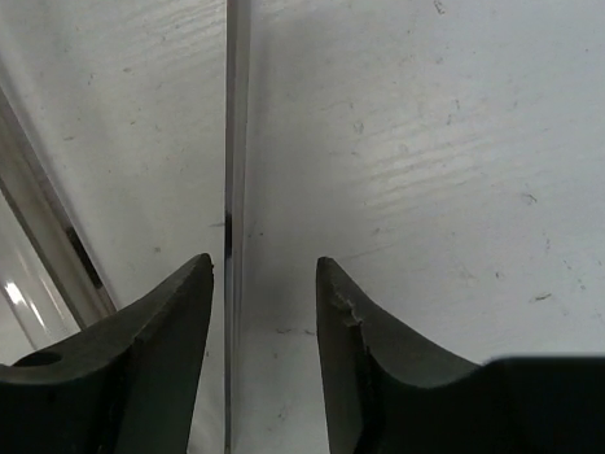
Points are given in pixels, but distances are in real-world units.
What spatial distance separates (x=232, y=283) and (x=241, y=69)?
71mm

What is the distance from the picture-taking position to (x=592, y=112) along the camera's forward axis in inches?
6.07

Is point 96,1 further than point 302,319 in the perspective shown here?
No

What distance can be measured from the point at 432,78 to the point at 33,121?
12.3 cm

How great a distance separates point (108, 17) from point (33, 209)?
0.220 ft

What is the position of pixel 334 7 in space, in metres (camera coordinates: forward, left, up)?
(0.143, -0.009, 0.063)

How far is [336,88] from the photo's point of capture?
151mm

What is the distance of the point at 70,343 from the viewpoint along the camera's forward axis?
0.084 metres

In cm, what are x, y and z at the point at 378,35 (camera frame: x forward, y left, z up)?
(14.6, -2.2, 5.5)

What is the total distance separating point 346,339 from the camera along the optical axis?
3.50 inches

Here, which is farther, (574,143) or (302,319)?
(302,319)

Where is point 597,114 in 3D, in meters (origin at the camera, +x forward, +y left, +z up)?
(0.155, -0.089, 0.034)

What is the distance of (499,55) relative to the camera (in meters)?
0.148

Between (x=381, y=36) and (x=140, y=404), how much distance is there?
0.384 feet

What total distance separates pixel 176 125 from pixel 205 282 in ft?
0.168

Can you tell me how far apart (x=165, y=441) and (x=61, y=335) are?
0.346 feet

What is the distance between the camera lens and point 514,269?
0.173m

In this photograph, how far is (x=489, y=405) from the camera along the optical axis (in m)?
0.034

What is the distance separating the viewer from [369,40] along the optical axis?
146 millimetres

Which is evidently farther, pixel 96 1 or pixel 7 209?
pixel 7 209

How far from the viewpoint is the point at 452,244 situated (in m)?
0.169
